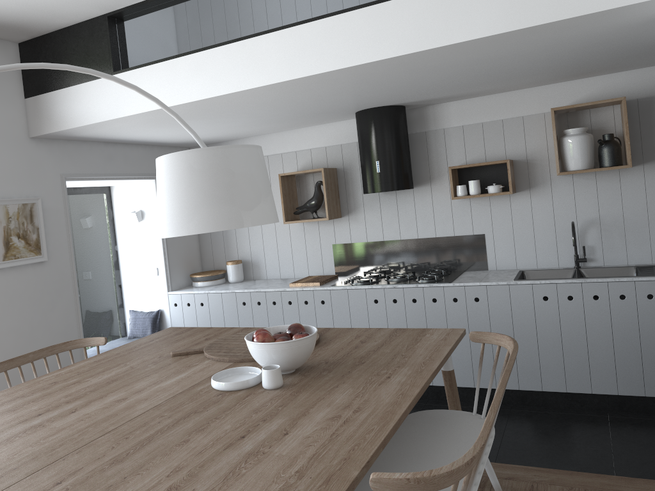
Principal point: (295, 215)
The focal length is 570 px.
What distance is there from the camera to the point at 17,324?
3.95 metres

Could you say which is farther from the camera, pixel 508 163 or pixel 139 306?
pixel 139 306

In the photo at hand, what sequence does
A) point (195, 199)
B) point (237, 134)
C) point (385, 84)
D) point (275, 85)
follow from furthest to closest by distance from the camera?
point (237, 134)
point (385, 84)
point (275, 85)
point (195, 199)

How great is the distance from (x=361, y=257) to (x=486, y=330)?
4.41 ft

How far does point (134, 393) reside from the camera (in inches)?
92.1

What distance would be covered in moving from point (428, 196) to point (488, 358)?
140 centimetres

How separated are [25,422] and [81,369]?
704 mm

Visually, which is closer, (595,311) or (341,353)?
(341,353)

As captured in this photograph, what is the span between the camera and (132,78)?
367cm

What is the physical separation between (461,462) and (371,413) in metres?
0.53

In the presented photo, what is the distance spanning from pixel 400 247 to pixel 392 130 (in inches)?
41.2

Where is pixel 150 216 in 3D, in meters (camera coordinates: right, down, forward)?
(-1.38, 0.01, 5.41)

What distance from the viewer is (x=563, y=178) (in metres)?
4.29

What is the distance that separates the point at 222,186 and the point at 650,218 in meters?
3.52

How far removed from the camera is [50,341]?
4170 millimetres

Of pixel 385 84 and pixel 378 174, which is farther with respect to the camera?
pixel 378 174

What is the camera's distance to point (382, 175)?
4.50 meters

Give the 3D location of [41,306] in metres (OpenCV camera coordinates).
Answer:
(-1.85, 0.67, 4.13)

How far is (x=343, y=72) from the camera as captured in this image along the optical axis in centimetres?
312

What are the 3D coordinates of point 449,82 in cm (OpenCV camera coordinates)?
(103, -89, 378)

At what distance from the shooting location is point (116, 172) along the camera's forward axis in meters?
4.91

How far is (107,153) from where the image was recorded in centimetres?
484

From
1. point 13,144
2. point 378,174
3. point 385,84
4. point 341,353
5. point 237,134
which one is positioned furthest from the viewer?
point 237,134
